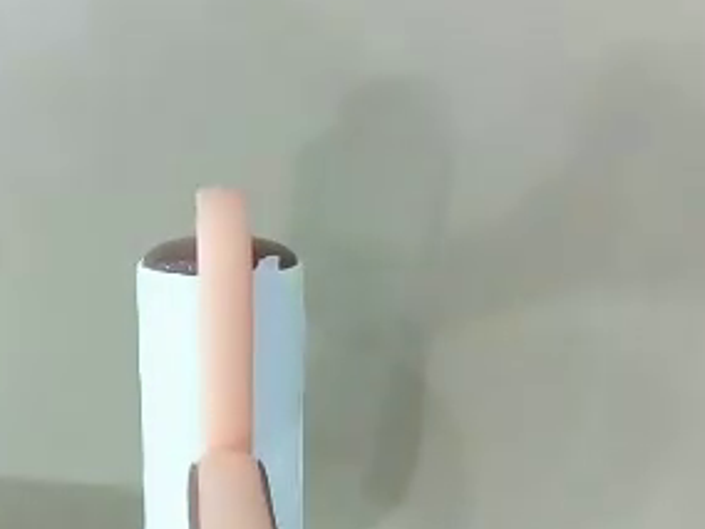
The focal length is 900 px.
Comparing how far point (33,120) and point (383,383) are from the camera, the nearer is point (383,383).
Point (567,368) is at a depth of 26.7 centimeters.
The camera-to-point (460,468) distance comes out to 28.3 centimeters.
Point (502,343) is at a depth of 27.5 centimeters.
